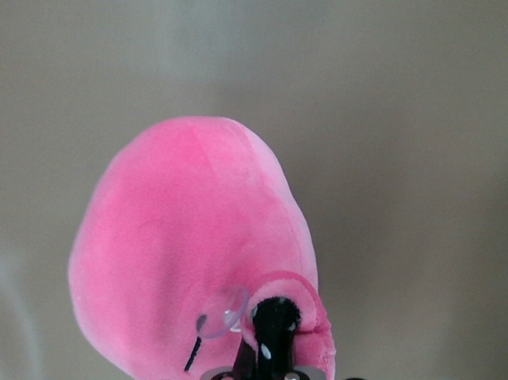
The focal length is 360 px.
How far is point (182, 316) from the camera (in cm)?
15.1
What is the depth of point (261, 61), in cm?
45.8
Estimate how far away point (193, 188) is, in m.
0.163
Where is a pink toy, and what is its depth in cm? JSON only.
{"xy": [193, 224], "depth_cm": 15.7}
